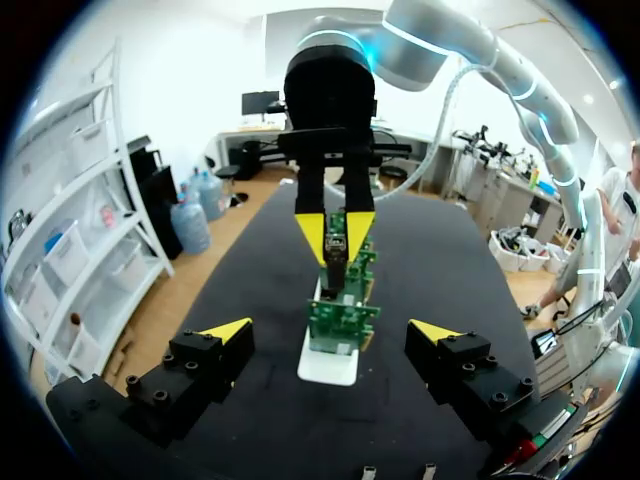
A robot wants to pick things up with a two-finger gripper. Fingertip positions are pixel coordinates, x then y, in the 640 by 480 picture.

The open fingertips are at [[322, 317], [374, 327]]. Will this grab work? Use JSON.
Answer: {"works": false, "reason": "finger_hits_object"}

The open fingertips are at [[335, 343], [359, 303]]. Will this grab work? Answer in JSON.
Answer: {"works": true}

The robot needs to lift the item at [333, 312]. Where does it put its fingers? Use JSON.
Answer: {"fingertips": [[295, 324], [383, 316]]}

